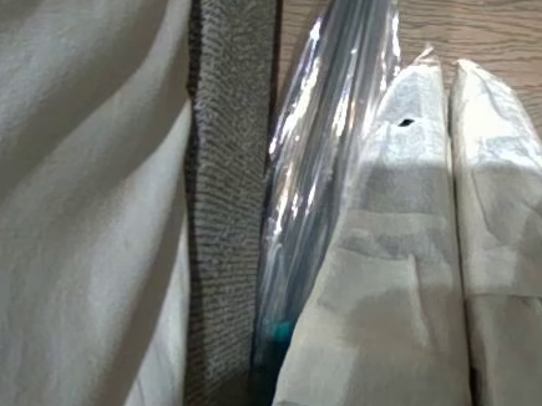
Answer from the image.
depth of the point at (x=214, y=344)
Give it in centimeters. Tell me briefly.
The point at (x=214, y=344) lies at roughly 40.4 cm from the camera.
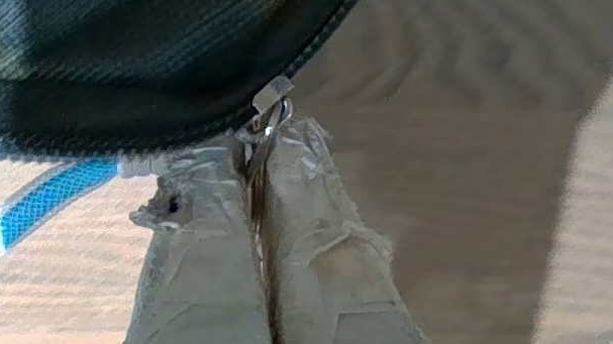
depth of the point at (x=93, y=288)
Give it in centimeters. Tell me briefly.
The point at (x=93, y=288) lies at roughly 30.1 cm from the camera.
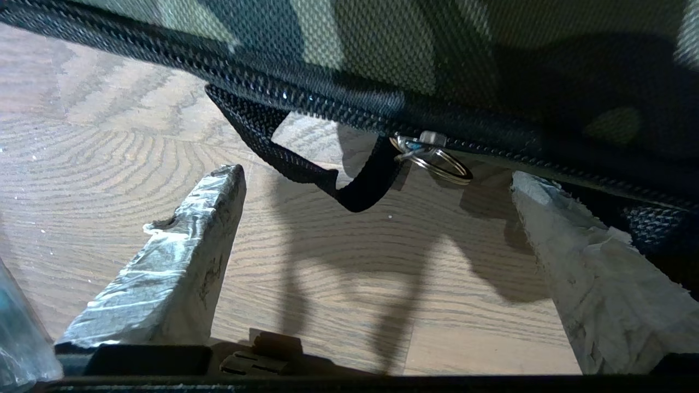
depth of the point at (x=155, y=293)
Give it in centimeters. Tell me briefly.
The point at (x=155, y=293) lies at roughly 6.7 cm from the camera.
